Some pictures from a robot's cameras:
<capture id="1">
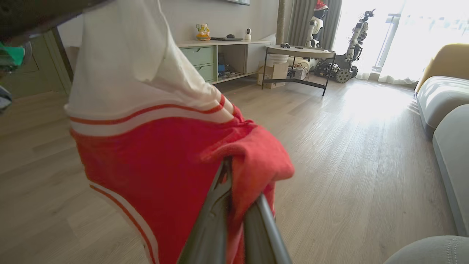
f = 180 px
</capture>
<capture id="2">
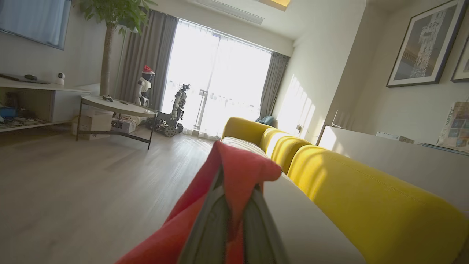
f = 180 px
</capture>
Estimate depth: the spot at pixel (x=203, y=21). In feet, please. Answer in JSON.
{"answer_ft": 12.4}
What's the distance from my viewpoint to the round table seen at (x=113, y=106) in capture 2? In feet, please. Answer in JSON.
{"answer_ft": 6.7}
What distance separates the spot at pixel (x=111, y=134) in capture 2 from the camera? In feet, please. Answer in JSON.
{"answer_ft": 7.5}
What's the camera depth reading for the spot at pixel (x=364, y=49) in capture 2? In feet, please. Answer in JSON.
{"answer_ft": 6.6}
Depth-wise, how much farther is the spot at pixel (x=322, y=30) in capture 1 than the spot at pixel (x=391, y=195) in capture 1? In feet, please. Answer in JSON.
{"answer_ft": 8.0}
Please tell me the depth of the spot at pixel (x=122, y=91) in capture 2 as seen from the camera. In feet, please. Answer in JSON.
{"answer_ft": 11.7}
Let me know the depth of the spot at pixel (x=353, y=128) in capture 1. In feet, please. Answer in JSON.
{"answer_ft": 4.8}
